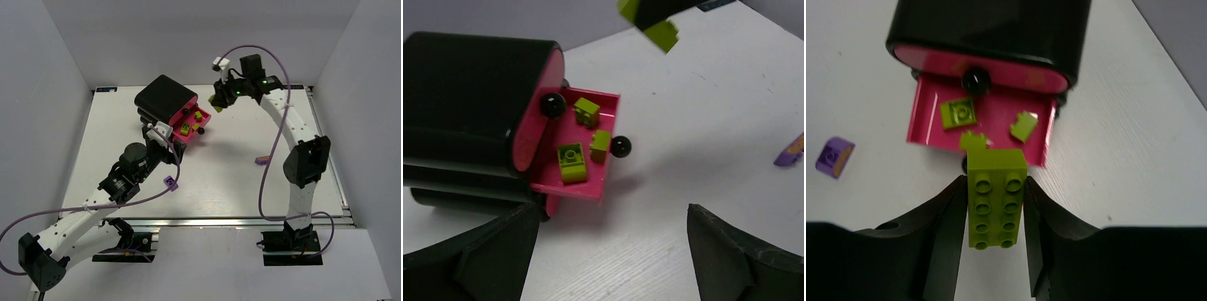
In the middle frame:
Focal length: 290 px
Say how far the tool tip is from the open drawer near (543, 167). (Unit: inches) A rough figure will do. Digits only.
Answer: 10
